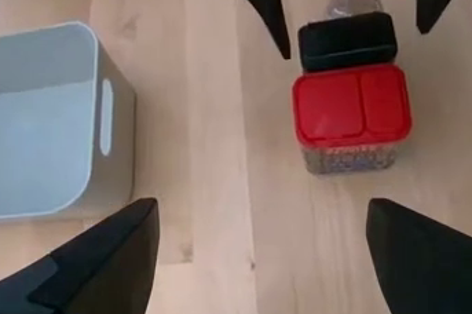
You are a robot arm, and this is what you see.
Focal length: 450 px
- Is the horizontal gap from the red lid to the right edge bigger than half the image width?
- No
- Should the camera swing left or right to carry the white bin located at (x=0, y=139) away from the centre of the view?
- Right
- If the white bin located at (x=0, y=139) were shoved to the left across the picture, would it head toward the edge or the middle?
- The edge
- To blur out the red lid for privacy, which half of the image can stay sharp, right or left?
- Left
